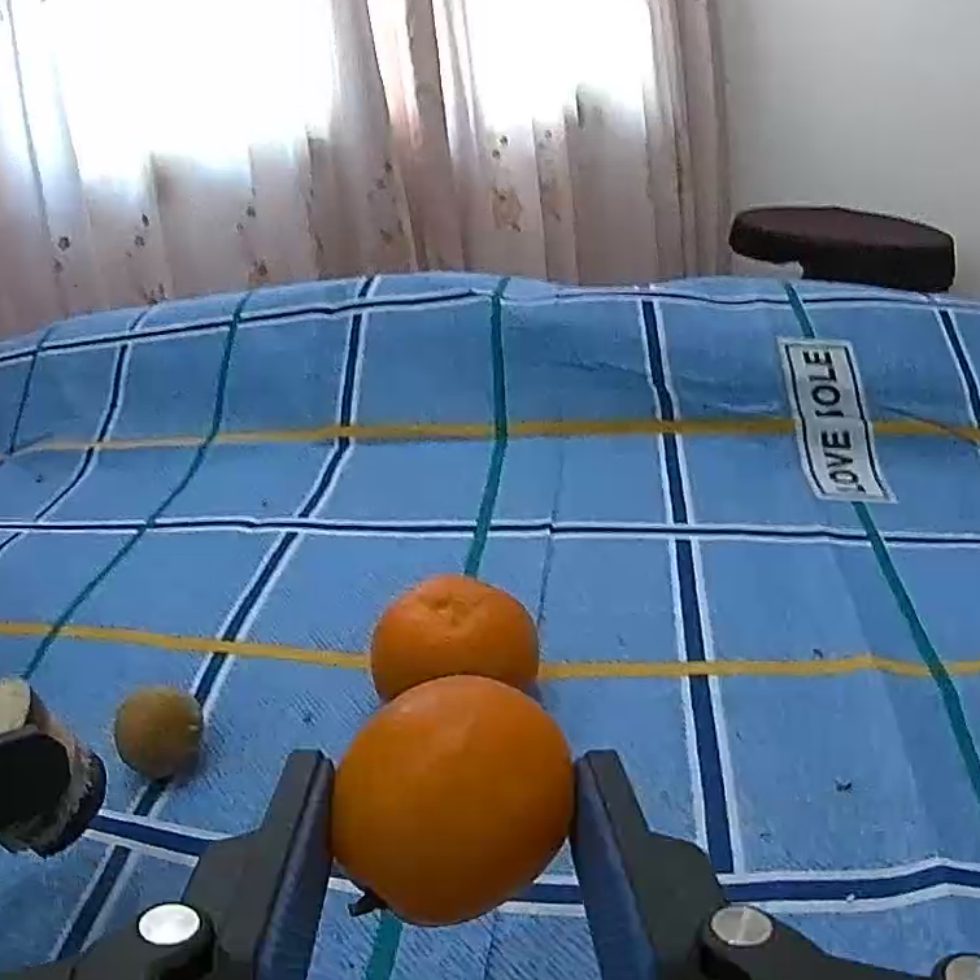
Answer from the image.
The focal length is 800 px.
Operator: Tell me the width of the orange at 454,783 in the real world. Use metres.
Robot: 0.033 metres
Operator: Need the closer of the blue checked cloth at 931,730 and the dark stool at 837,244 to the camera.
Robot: The blue checked cloth
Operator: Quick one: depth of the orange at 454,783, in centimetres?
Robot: 10.6 centimetres
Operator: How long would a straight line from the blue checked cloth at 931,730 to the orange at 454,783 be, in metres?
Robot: 0.158 metres
